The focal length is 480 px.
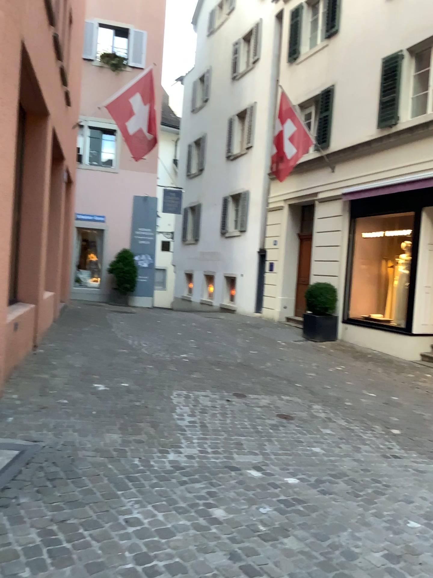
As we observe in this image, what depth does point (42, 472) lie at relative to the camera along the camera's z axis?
114 inches

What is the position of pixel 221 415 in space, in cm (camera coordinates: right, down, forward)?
(5, 132, 480)

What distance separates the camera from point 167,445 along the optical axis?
12.1ft

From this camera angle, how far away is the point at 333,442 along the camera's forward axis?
4398mm

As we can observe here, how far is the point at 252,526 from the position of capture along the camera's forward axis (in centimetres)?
261

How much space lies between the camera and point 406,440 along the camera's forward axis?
4.85m

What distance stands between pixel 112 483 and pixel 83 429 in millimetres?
998

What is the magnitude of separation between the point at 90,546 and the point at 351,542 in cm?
140

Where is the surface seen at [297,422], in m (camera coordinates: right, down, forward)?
(0.84, 1.42, 4.89)

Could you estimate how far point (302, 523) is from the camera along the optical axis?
274cm

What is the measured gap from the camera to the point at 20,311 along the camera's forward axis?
14.3 ft

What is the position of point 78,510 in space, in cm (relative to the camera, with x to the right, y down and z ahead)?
(-71, 118, 249)

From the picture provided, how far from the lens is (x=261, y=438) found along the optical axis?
4.24 metres

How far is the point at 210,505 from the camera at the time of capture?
2.76 meters
